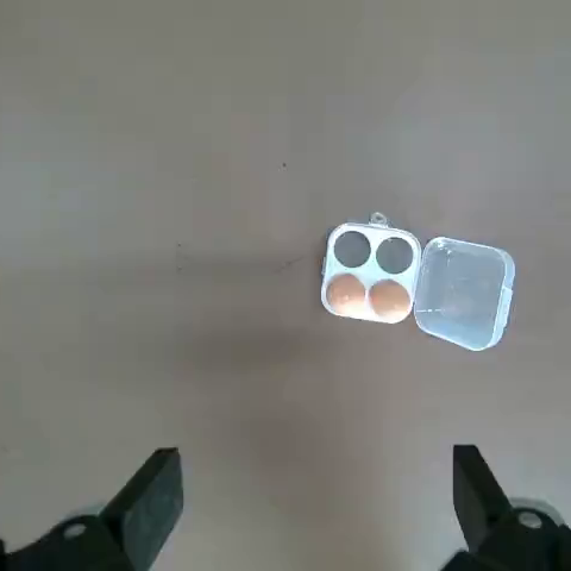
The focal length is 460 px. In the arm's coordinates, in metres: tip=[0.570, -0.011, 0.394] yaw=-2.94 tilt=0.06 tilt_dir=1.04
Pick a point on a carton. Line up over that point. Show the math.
Carton: at (415, 287)
Going straight down, the gripper lands at: (353, 285)
Gap right in the picture ~ 0.068 m
Gap up in the picture ~ -0.004 m
Picture right, in the arm's axes = (cos(yaw), sin(yaw)) = (cos(-2.94), sin(-2.94)) = (-0.980, -0.200)
Picture up, in the arm's axes = (-sin(yaw), cos(yaw)) = (0.200, -0.980)
Move = gap right * picture right + gap up * picture up = 0.068 * (-0.980, -0.200) + (-0.004) * (0.200, -0.980) = (-0.067, -0.010) m
New position = tip + move = (0.570, -0.011) + (-0.067, -0.010) = (0.503, -0.021) m
Length of the move = sqrt((-0.067)**2 + (-0.010)**2) = 0.068 m
Already lined up (within 0.02 m)? 0.068 >= 0.02, so no
